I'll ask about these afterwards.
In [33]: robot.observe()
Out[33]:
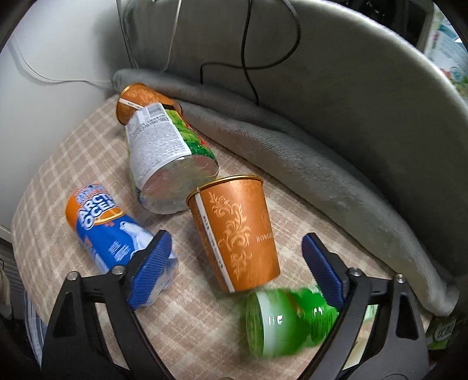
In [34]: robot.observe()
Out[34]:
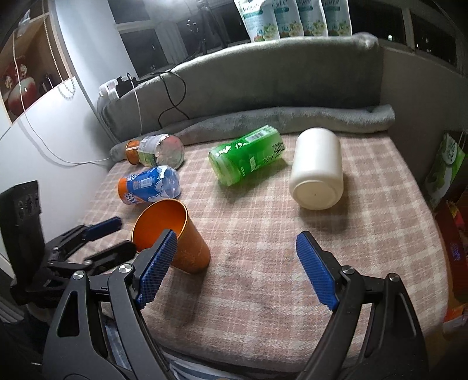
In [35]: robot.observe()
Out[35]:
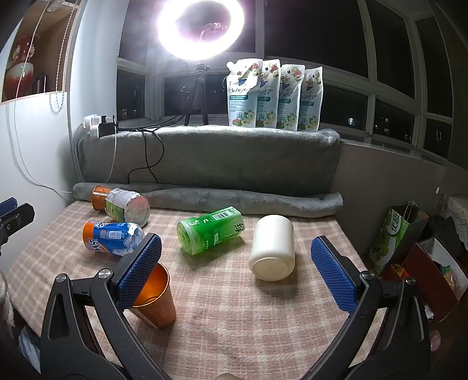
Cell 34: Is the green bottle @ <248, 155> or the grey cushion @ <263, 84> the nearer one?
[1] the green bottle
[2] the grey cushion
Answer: 1
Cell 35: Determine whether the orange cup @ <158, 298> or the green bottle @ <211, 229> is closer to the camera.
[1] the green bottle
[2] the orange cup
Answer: 2
